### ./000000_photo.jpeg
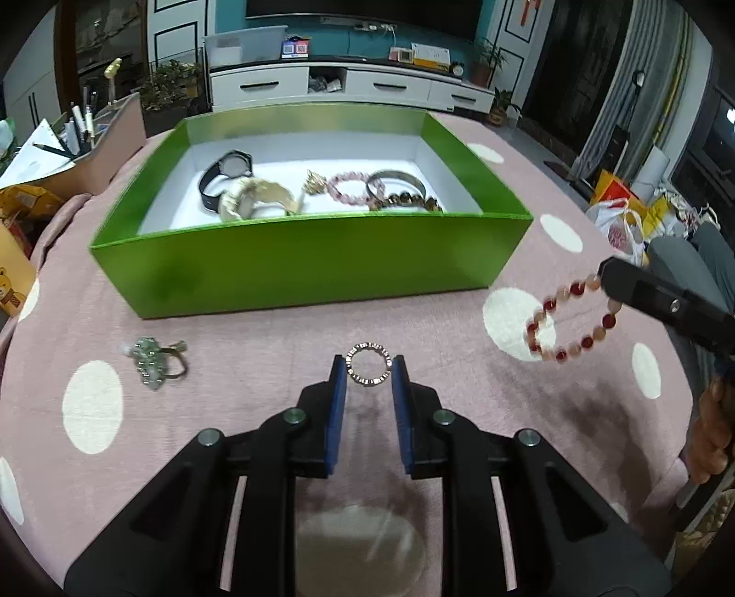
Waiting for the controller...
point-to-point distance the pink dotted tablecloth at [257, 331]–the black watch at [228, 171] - 19.2 cm
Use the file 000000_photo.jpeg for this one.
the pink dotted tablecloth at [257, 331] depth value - 16.9 cm
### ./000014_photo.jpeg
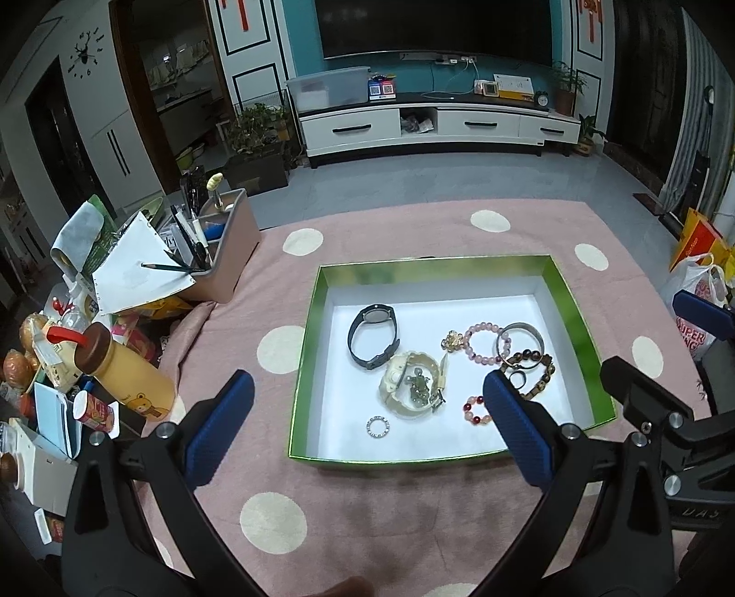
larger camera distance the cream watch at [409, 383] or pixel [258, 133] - pixel [258, 133]
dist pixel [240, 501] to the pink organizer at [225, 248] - 33.9 cm
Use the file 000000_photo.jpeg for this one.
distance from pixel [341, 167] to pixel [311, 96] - 161.0 cm
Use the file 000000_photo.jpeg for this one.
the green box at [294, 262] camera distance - 14.8 cm
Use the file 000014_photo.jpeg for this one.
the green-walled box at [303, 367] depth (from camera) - 23.6 cm
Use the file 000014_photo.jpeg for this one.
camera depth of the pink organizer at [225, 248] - 38.2 cm
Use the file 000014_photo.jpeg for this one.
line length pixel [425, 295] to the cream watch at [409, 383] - 11.2 cm
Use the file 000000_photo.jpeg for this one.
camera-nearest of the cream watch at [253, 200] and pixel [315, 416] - pixel [315, 416]
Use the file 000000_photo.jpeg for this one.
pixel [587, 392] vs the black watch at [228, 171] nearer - pixel [587, 392]
